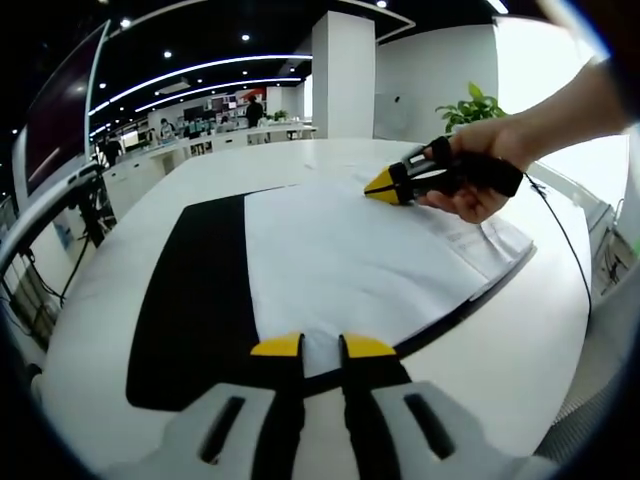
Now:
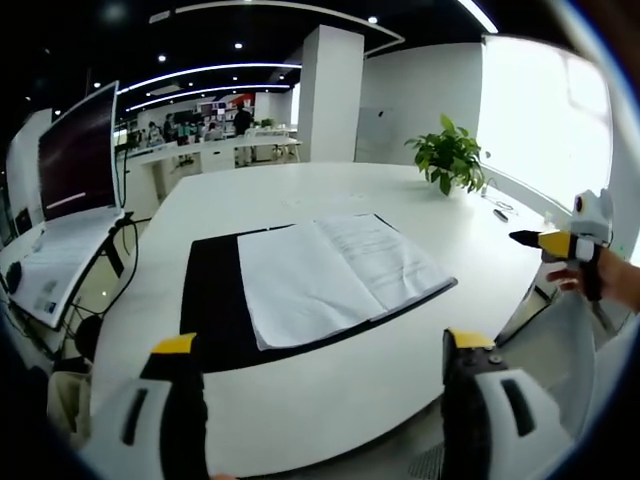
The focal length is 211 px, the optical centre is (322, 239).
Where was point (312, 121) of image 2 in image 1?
[327, 107]
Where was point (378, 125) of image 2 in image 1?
[395, 110]
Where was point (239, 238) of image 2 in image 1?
[247, 198]
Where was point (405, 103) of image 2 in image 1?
[421, 87]
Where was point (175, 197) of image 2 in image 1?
[178, 172]
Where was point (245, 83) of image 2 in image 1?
[255, 77]
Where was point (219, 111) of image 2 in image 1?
[230, 105]
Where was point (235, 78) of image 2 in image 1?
[245, 72]
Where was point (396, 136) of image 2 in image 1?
[414, 120]
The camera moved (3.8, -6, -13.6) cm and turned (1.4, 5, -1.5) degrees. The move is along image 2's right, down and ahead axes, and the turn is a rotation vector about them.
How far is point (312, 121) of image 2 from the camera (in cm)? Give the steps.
Same point in image 1: (327, 107)
Lens distortion: too large to triangulate
Depth: about 256.5 cm
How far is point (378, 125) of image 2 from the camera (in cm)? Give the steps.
Same point in image 1: (395, 110)
Lens distortion: too large to triangulate
Depth: about 311.6 cm
